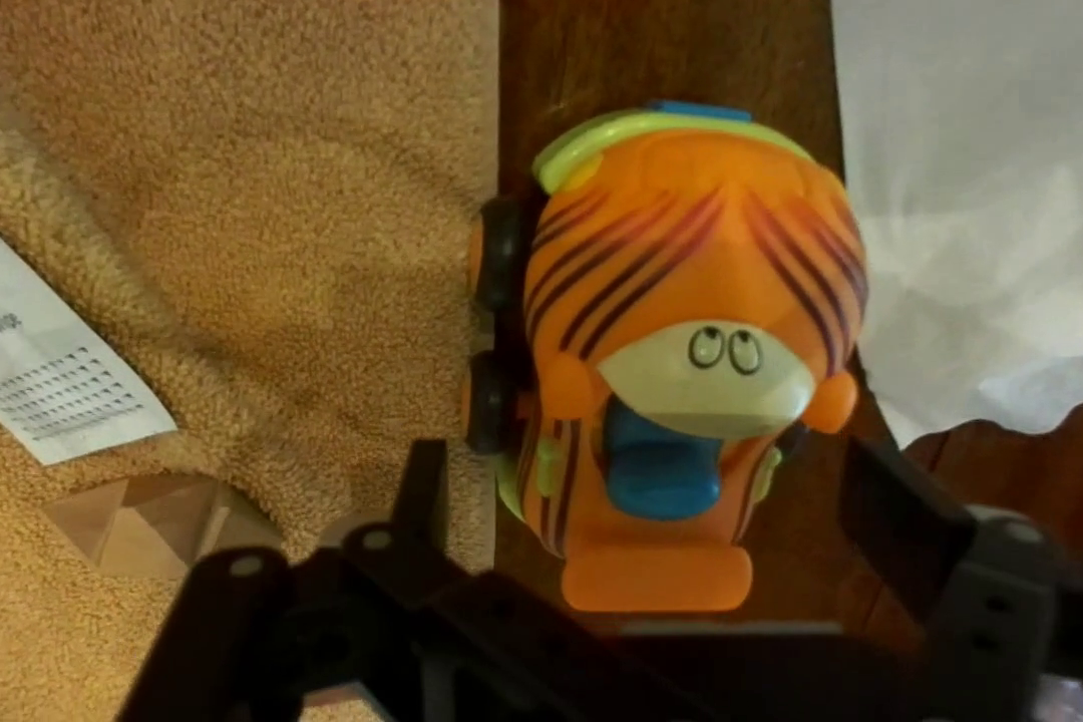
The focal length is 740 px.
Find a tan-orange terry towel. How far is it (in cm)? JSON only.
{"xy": [222, 153], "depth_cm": 18.1}
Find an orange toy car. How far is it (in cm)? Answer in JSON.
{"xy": [677, 294], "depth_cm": 14.4}
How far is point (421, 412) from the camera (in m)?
0.22
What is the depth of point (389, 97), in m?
0.18
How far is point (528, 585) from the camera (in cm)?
25.8
